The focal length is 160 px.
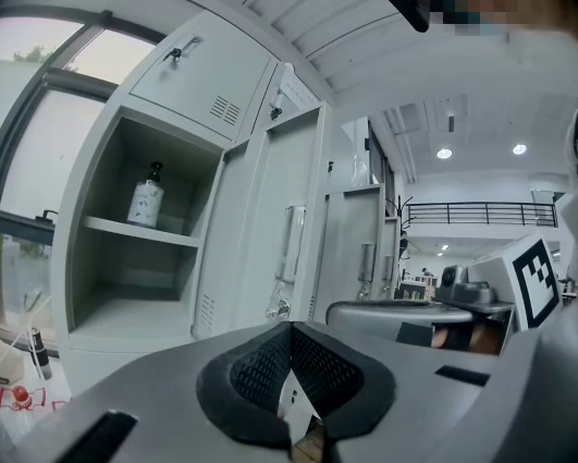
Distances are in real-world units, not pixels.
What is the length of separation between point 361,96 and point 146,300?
2.08m

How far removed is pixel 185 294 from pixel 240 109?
542 millimetres

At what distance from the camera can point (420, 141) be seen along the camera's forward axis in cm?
400.0

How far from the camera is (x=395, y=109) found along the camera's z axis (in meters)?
3.27

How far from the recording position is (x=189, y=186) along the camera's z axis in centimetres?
60.3

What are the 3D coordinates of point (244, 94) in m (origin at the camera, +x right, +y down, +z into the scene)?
(-0.122, -0.380, 0.375)

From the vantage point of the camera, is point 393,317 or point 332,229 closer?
point 393,317

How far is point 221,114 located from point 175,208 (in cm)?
40.9

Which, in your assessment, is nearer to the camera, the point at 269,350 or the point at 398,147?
the point at 269,350

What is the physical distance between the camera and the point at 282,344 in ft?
0.29

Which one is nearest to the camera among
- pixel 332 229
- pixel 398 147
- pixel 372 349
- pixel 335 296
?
pixel 372 349

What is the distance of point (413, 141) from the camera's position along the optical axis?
4131mm

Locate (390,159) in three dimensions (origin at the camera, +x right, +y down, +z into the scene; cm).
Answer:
(341.4, -247.7, 485.9)

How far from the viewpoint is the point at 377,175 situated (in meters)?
4.04

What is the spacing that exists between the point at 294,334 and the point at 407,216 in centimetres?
743.3

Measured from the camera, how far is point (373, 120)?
358.9 cm

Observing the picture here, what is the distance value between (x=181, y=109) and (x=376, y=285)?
1.907 feet

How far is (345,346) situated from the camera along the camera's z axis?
0.227 ft

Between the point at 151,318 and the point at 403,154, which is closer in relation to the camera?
the point at 151,318

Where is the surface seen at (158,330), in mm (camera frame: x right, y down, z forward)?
(-307, 228, 286)

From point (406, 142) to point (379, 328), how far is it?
6.13 m

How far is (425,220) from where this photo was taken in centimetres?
534.9

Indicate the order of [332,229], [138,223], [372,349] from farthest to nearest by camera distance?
[332,229], [138,223], [372,349]
